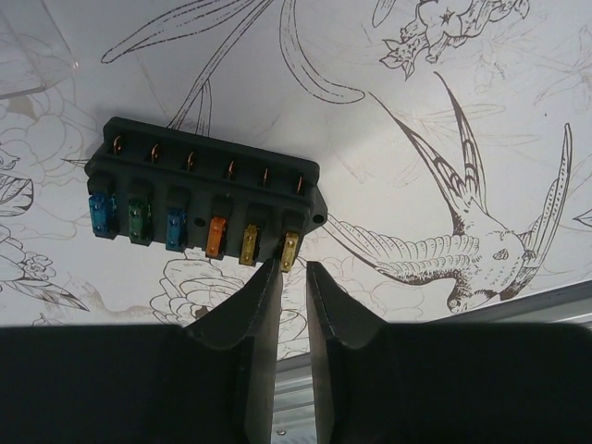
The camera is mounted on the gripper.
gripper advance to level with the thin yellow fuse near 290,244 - 0.008 m
